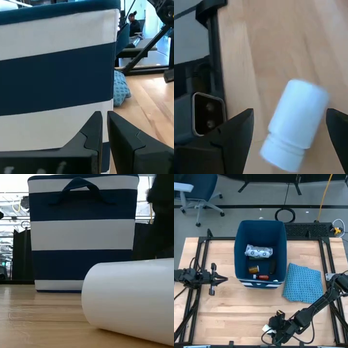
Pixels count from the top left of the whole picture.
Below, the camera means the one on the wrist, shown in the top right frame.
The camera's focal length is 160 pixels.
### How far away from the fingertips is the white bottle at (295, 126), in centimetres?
1.4 centimetres

